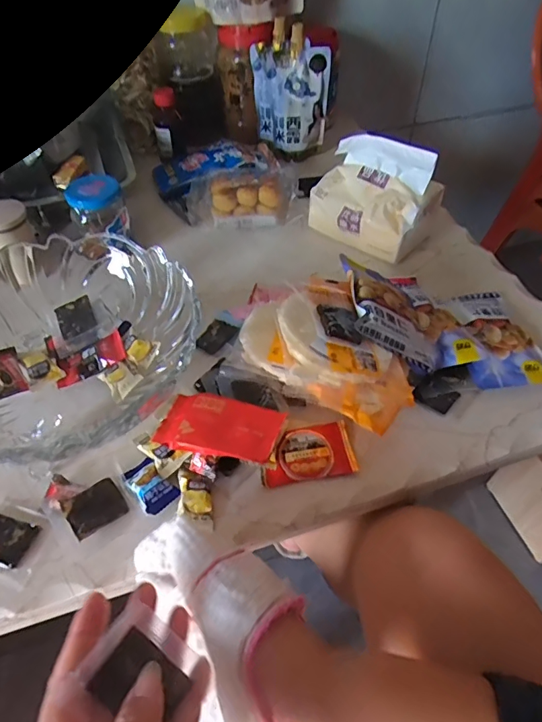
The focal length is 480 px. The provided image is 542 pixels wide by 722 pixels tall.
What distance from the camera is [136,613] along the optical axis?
0.823ft

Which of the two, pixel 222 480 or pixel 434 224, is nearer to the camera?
pixel 222 480

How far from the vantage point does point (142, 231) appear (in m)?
0.65

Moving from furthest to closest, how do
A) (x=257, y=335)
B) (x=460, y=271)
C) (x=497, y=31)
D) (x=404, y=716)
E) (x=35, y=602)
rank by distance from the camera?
(x=497, y=31), (x=460, y=271), (x=257, y=335), (x=35, y=602), (x=404, y=716)

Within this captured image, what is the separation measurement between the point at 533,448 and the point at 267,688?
295mm

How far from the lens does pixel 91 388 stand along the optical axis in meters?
0.44

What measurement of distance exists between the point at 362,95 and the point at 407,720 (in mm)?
1066

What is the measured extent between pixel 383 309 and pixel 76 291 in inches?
11.39

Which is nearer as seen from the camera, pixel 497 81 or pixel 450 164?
pixel 497 81

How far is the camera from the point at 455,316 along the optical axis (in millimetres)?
477

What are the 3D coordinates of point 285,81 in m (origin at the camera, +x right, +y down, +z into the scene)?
(0.020, -0.384, 0.657)

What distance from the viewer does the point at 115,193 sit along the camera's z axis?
0.52 metres

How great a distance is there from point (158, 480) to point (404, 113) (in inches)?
36.24

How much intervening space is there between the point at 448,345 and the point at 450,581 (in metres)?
0.21

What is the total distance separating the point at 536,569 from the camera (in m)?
0.78

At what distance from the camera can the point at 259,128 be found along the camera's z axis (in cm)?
73.0

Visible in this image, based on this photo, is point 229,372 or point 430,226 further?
point 430,226

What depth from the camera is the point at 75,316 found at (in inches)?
17.35

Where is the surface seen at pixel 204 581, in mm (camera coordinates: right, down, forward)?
(-38, 128, 277)

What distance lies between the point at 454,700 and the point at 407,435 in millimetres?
207

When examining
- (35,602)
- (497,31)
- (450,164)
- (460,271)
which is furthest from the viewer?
(450,164)

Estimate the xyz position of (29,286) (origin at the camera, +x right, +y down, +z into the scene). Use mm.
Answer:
(-230, -71, 453)

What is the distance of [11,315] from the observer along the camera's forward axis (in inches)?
17.48
